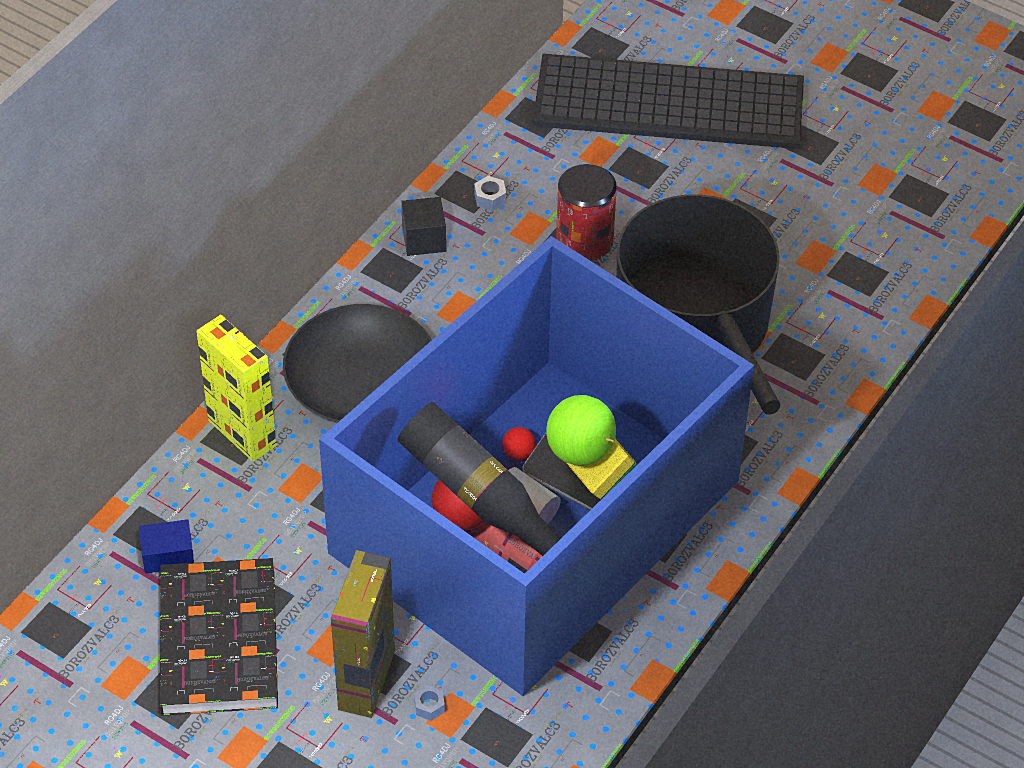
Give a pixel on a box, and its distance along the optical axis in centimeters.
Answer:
[363, 633], 275.7 centimeters

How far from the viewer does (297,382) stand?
3.164 metres

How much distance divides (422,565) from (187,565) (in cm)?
29.8

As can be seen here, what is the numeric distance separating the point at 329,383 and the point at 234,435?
14.6 centimetres

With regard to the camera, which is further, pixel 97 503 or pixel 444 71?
pixel 444 71

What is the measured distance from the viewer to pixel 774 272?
3.194 m

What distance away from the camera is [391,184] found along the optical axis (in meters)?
3.908

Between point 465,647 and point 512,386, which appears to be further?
point 512,386

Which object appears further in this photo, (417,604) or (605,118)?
(605,118)

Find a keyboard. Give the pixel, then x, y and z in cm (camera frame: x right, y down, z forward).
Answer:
(669, 101), at (21.2, -38.0, 348.1)

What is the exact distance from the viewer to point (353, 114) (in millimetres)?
3693

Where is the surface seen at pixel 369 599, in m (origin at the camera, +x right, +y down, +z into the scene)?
(-0.152, 0.231, 2.766)

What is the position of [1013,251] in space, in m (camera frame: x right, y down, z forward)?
(0.561, -0.148, 2.892)

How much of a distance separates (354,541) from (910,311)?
2.625ft

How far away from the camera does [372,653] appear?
2813mm

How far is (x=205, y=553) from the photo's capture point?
302.8 cm

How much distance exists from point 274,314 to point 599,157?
603 mm

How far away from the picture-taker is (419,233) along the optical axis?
3.291m

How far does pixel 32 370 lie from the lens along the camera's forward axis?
324.9cm
